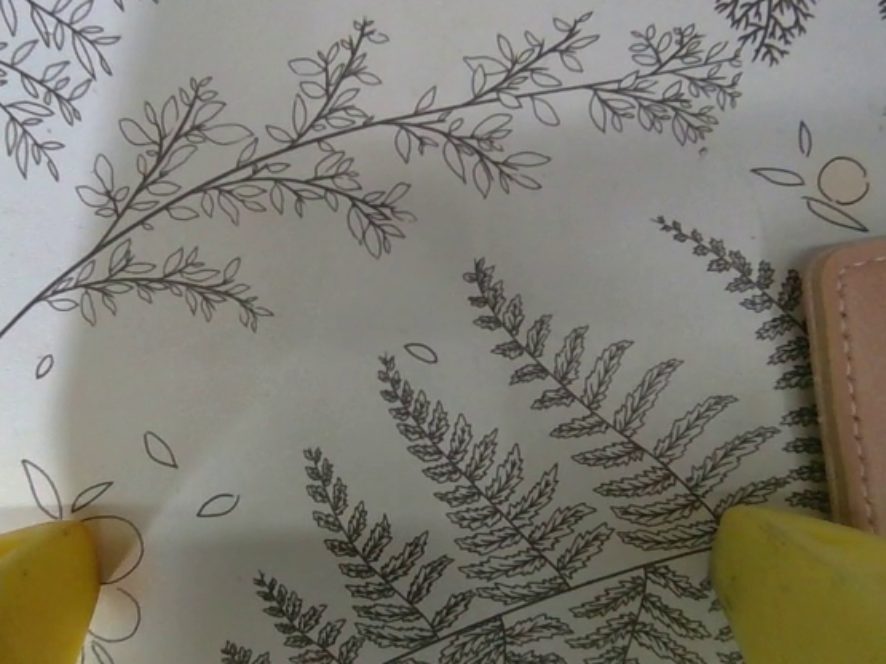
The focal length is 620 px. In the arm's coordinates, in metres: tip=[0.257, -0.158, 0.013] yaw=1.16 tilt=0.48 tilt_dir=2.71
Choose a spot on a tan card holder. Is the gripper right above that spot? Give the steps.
Tan card holder: at (851, 283)
Spot straight below the gripper: (405, 542)
Gap right in the image ≈ 0.064 m
Gap up in the image ≈ 0.038 m
Image right, in the arm's axes = (cos(yaw), sin(yaw)) = (cos(1.16), sin(1.16)) = (0.399, 0.917)
Image up, in the arm's axes = (-sin(yaw), cos(yaw)) = (-0.917, 0.399)
Move = gap right × image right + gap up × image up = 0.064 × (0.399, 0.917) + 0.038 × (-0.917, 0.399) = (-0.009, 0.074) m
Target = tip + move = (0.257, -0.158) + (-0.009, 0.074) = (0.248, -0.084) m
Length of the move = √((-0.009)² + 0.074²) = 0.075 m
Lined up (within 0.02 m)? 0.075 ≥ 0.02, so no
